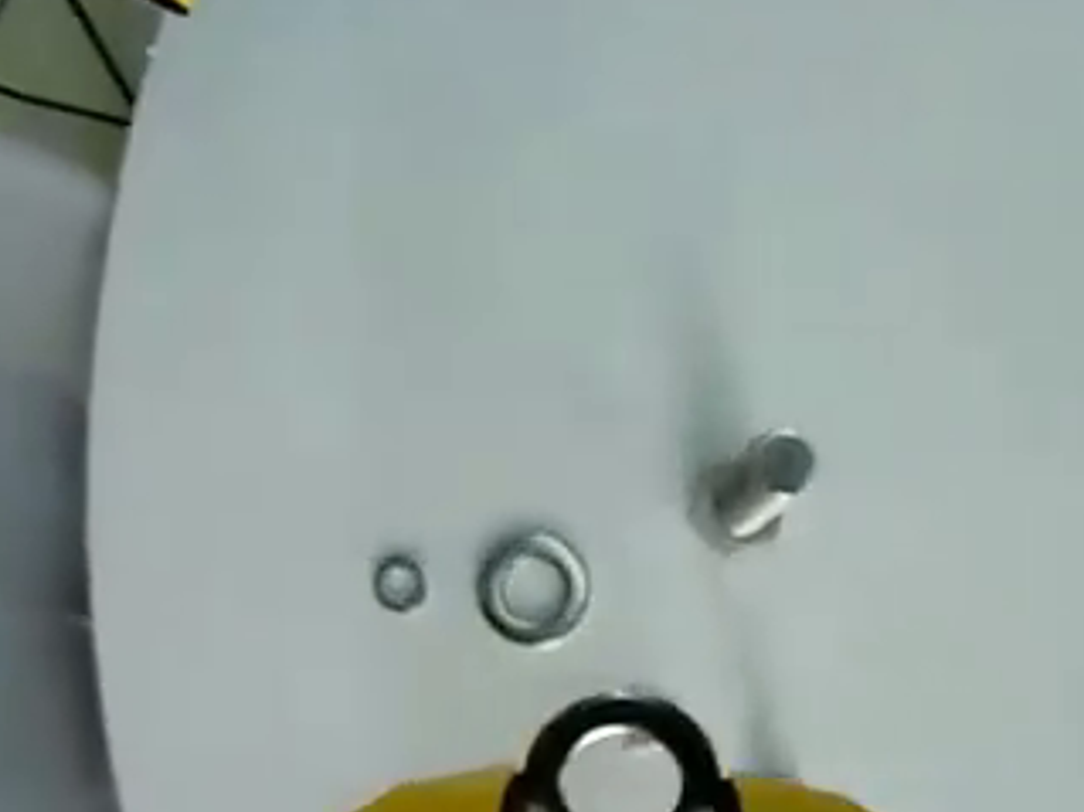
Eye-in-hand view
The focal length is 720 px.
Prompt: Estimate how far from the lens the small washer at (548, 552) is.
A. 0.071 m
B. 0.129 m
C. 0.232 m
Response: C

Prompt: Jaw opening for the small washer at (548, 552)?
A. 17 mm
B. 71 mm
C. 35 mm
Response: C

